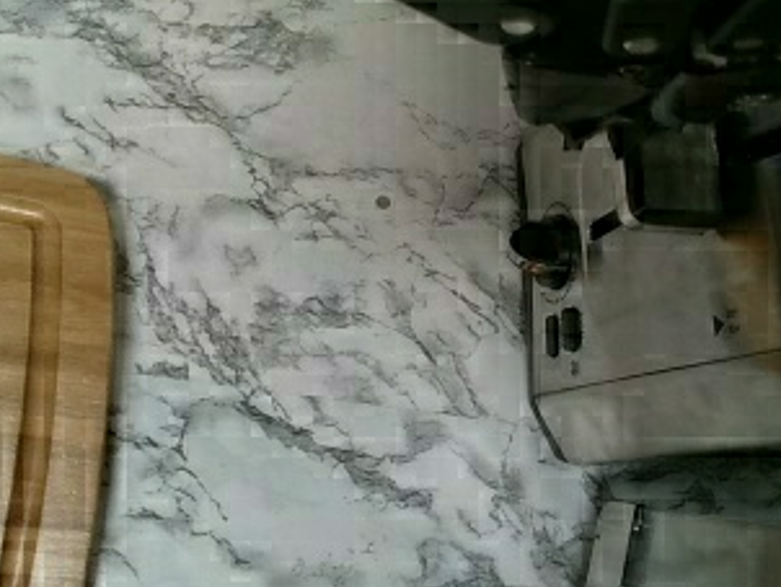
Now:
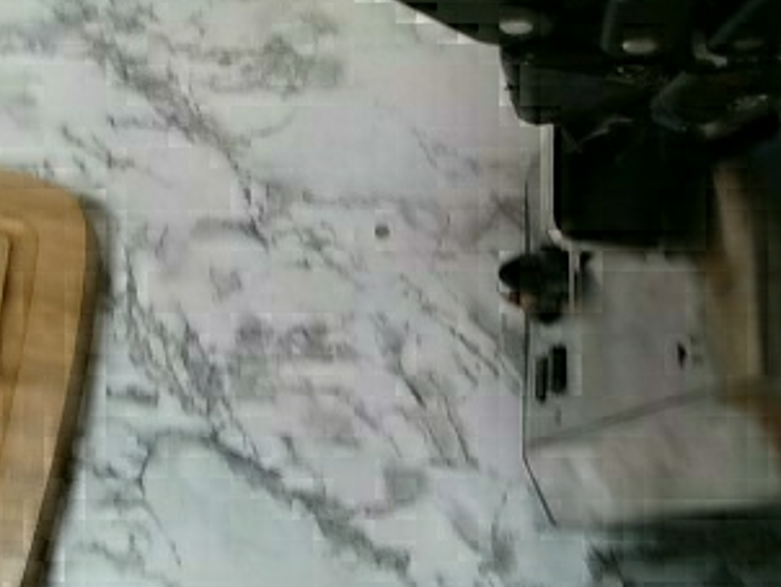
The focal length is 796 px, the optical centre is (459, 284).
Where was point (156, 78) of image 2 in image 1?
[150, 57]
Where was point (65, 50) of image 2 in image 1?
[54, 30]
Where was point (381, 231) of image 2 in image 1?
[382, 202]
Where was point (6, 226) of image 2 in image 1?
[25, 215]
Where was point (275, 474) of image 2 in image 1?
[305, 432]
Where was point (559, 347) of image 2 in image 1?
[572, 310]
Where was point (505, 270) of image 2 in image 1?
[515, 239]
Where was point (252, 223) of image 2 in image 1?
[259, 199]
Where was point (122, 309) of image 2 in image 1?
[143, 288]
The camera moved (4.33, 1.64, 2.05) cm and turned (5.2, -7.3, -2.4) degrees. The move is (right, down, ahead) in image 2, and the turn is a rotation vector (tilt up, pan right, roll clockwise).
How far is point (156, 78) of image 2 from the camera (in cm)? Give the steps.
Match in image 1: (150, 57)
Lens distortion: small
With the camera's turn undone = (150, 57) rotated by (-5.2, 7.3, 2.4) degrees = (275, 131)
Shift in x = 275 − 156 = 119 px
Pixels from centre = 275 − 459 = -184 px
Depth = (focal length × move right − pixels from centre × move ahead) / shift = (796 × 4.33 − (-184) × 2.05) / 119 = (3446.68 − (-377.2)) / 119 = 3823.88 / 119 = 32.1 cm
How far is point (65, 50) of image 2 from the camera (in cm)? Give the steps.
Match in image 1: (54, 30)
Lens distortion: small
With the camera's turn undone = (54, 30) rotated by (-5.2, 7.3, 2.4) degrees = (191, 105)
Shift in x = 191 − 65 = 126 px
Pixels from centre = 191 − 459 = -268 px
Depth = (focal length × move right − pixels from centre × move ahead) / shift = (796 × 4.33 − (-268) × 2.05) / 126 = (3446.68 − (-549.4)) / 126 = 3996.08 / 126 = 31.7 cm
